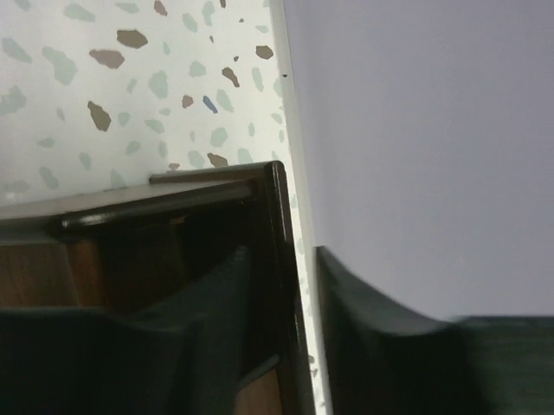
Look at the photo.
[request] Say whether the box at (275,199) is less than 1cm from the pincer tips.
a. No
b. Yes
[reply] a
